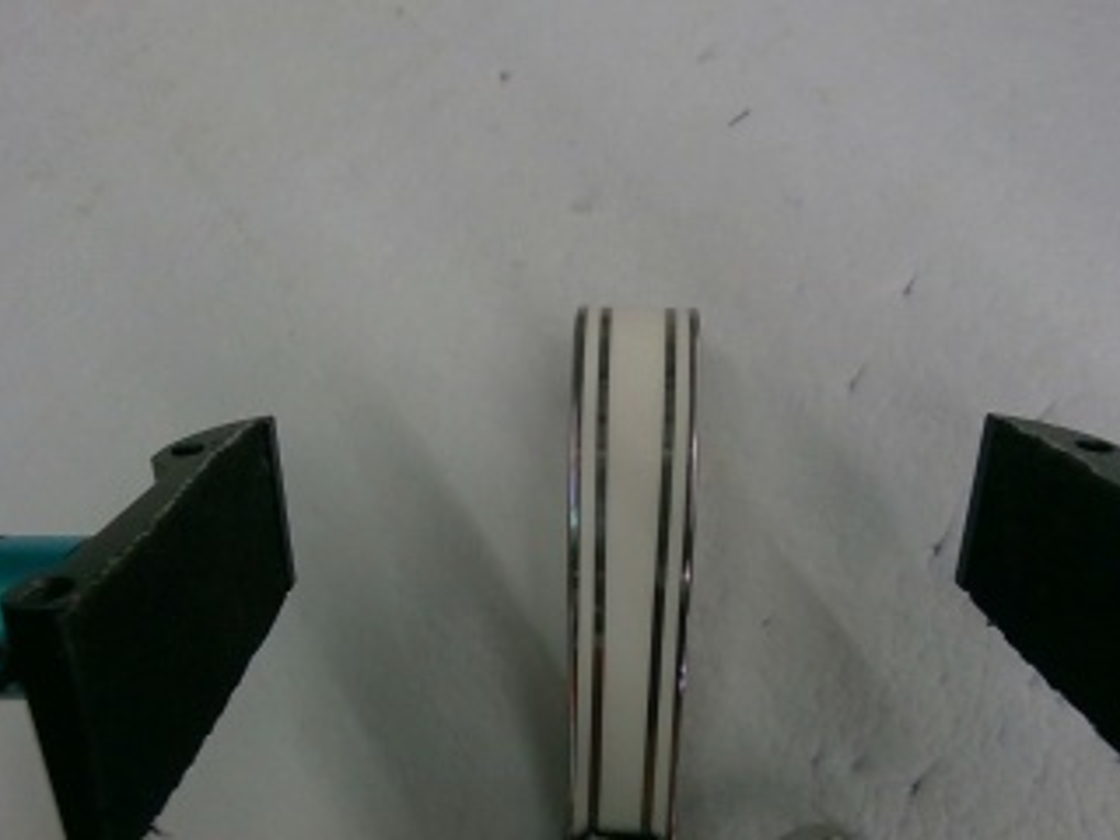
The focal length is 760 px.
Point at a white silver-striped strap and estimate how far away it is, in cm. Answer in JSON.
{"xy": [631, 470], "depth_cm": 10.4}
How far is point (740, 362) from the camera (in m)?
0.12
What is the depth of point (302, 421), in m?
0.13
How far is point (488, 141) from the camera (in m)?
0.14
